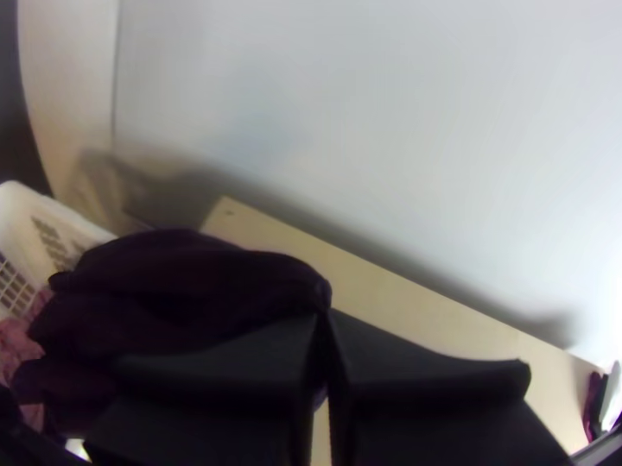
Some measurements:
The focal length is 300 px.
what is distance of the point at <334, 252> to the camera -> 18.3 in
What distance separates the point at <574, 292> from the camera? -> 20.8 in
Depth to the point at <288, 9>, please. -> 12.8 in
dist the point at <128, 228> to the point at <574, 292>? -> 51.5 in
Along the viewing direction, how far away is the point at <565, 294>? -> 21.3 in
